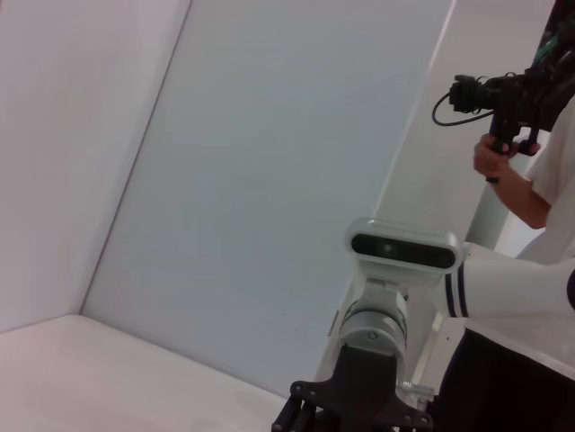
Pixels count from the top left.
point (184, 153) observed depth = 867 mm
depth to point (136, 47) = 758 mm
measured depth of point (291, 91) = 854 mm
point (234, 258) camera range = 861 mm
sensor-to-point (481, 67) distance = 1707 mm
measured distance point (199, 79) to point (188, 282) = 320 mm
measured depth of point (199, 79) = 863 mm
